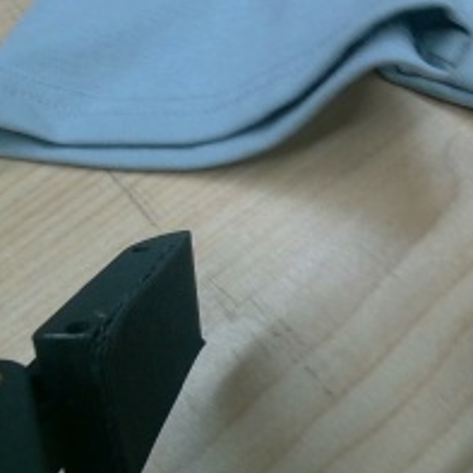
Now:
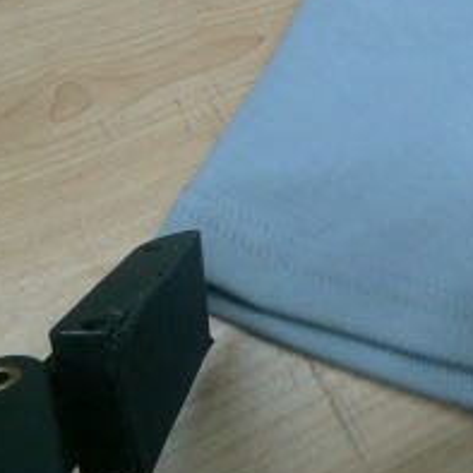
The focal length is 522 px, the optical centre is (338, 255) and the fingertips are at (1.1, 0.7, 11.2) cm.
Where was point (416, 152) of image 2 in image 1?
[180, 10]
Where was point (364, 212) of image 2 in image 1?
[141, 61]
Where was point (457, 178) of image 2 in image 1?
[217, 24]
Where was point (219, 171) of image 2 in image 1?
[10, 48]
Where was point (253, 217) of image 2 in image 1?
[45, 80]
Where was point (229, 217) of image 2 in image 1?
[23, 82]
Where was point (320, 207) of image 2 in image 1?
[101, 65]
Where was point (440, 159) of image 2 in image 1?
[207, 10]
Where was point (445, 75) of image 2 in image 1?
out of view
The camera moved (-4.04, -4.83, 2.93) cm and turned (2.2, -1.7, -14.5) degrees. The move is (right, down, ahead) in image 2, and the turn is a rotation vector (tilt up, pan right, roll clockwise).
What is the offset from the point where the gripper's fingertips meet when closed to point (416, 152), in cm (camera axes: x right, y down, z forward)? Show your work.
Same point in image 1: (180, 10)
Lens distortion: small
With the camera's turn undone = (180, 10) rotated by (-2.2, 1.7, 14.5) degrees = (261, 7)
Shift in x = 261 - 416 = -155 px
Pixels from centre = 261 - 338 = -77 px
Depth = (focal length * move right - pixels from centre * move ahead) / shift = (522 * (-4.04) - (-77) * 2.93) / (-155) = (-2108.88 - (-225.61)) / (-155) = -1883.27 / (-155) = 12.2 cm
Right of the camera = (x - centre x) * depth / focal length = (416 - 338) * 12.2 / 522 = 1.8 cm
Down from the camera = (y - centre y) * depth / focal length = (152 - 255) * 12.2 / 522 = -2.4 cm
Offset = (right, down, depth) - fingertips = (1.8, -2.4, 12.2) - (1.1, 0.7, 11.2) = (0.7, -3.1, 1.0) cm
Between the fingers? no
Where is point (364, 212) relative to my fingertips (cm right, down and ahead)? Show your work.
Same point in image 1: (141, 61)
Lens distortion: small
With the camera's turn undone = (141, 61) rotated by (-2.2, 1.7, 14.5) degrees = (212, 45)
Shift in y = 45 - 212 = -167 px
Pixels from centre = 45 - 255 = -210 px
Depth = (focal length * move down - pixels from centre * move ahead) / shift = (522 * (-4.83) - (-210) * 2.93) / (-167) = (-2521.26 - (-615.3)) / (-167) = -1905.96 / (-167) = 11.4 cm
Right of the camera = (x - centre x) * depth / focal length = (364 - 338) * 11.4 / 522 = 0.6 cm
Down from the camera = (y - centre y) * depth / focal length = (212 - 255) * 11.4 / 522 = -0.9 cm
Offset = (right, down, depth) - fingertips = (0.6, -0.9, 11.4) - (1.1, 0.7, 11.2) = (-0.5, -1.6, 0.2) cm
Between the fingers? maybe
